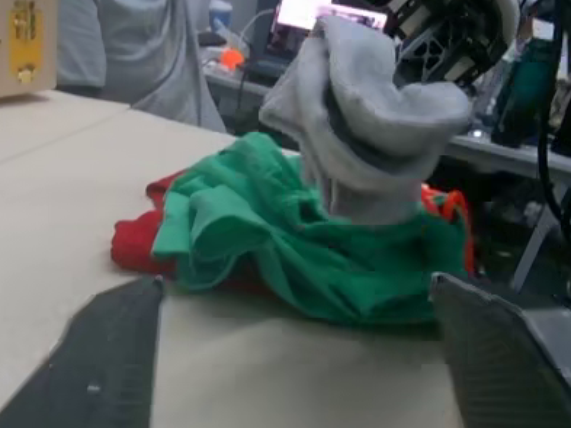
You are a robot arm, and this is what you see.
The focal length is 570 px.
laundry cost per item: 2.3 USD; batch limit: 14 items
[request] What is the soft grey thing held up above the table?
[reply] It is a bunched-up piece of grey fabric.
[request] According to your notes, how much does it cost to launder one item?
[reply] Laundering one item costs 2.3 USD.
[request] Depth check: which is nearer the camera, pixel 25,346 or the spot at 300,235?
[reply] Closer: pixel 25,346
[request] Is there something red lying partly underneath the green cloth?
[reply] Yes, there's red fabric under it.
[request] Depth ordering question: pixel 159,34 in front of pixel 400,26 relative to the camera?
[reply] No
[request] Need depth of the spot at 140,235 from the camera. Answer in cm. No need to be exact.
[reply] The camera is 37 cm from the spot at 140,235.
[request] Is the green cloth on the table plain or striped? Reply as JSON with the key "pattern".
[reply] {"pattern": "plain"}
